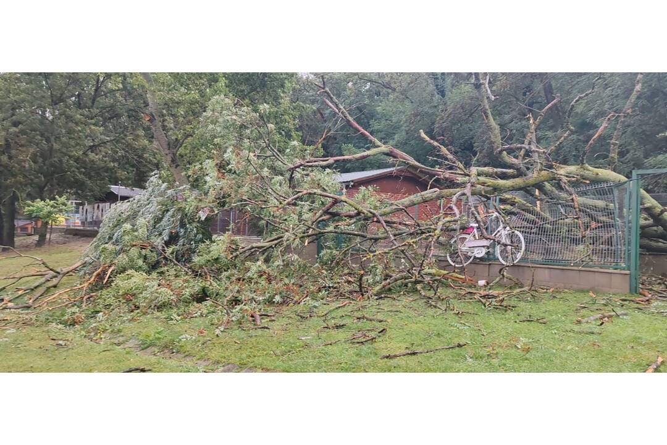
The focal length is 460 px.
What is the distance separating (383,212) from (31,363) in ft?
15.1

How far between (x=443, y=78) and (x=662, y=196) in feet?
50.1

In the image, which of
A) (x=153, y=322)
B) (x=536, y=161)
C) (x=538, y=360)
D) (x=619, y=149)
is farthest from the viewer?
(x=619, y=149)

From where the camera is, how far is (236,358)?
363 centimetres

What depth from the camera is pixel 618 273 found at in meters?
5.63

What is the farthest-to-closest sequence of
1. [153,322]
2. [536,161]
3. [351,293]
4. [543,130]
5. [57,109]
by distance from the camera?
[543,130] > [57,109] > [536,161] > [351,293] > [153,322]

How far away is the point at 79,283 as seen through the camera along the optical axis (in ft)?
21.9

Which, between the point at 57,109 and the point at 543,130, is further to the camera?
the point at 543,130

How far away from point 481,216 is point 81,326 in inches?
208

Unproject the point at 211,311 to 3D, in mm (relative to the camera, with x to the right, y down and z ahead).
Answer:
(-1369, 995, 5172)

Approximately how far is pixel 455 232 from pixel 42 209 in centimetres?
940

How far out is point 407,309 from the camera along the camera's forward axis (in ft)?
16.7

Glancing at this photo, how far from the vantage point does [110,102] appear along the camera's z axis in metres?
14.3

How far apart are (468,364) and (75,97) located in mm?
13339

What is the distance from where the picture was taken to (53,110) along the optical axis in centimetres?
1170

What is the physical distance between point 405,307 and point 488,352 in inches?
63.7

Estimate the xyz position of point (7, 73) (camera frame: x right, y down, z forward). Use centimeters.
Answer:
(-751, -343, 1062)

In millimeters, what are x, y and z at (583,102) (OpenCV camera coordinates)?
(8087, -3859, 14875)

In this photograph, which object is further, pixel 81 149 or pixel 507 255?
pixel 81 149

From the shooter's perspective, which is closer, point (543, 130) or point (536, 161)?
point (536, 161)

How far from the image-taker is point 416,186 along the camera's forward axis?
15.2 meters

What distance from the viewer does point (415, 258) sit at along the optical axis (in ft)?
21.1

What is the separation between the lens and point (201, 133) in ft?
40.1
